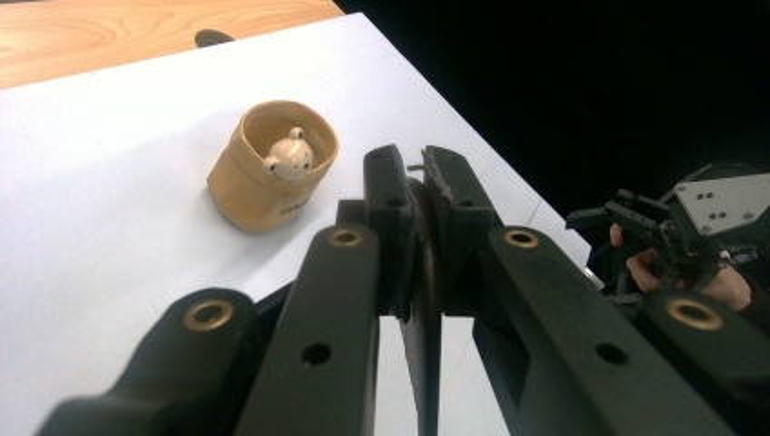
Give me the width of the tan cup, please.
67 mm

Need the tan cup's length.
106 mm

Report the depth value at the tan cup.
284 mm

